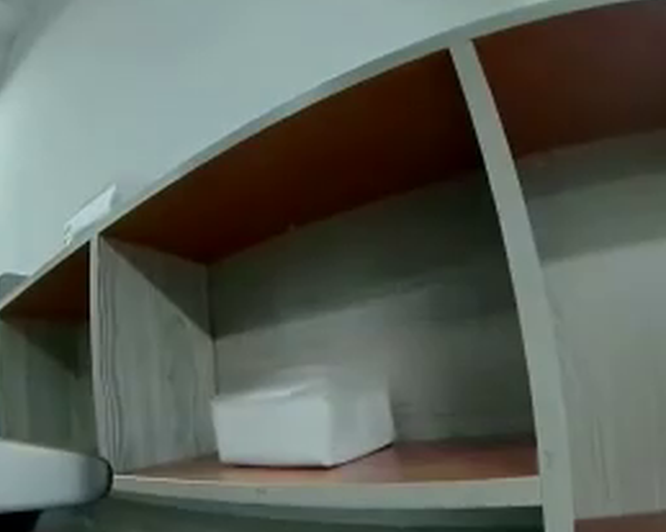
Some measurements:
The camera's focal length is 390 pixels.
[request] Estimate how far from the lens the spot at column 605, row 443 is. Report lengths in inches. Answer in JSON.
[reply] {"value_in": 8.1}
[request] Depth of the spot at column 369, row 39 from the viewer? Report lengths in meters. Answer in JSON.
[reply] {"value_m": 0.391}
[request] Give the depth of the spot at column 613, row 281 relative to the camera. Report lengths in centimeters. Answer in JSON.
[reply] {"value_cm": 23.4}
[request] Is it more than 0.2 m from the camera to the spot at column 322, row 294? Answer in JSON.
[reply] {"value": true}
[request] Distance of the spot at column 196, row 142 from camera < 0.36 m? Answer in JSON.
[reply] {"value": false}
